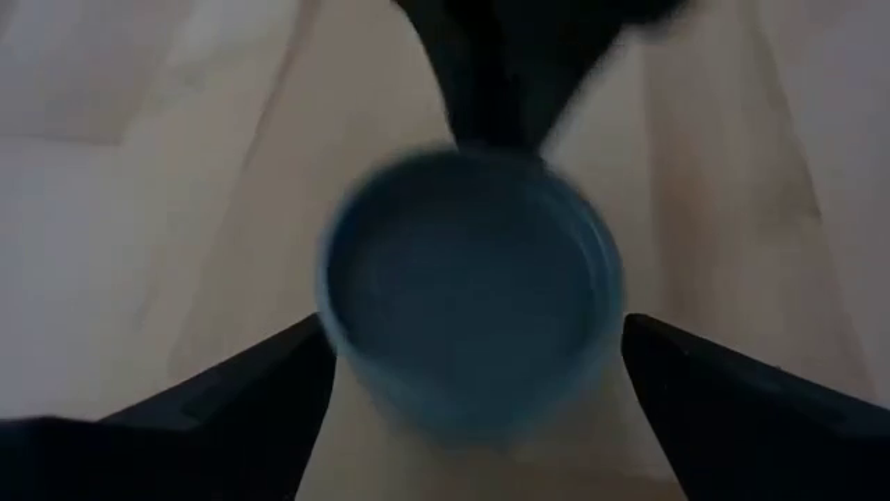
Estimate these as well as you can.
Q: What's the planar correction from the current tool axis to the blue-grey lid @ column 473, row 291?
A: left by 0.5 cm, up by 1.4 cm
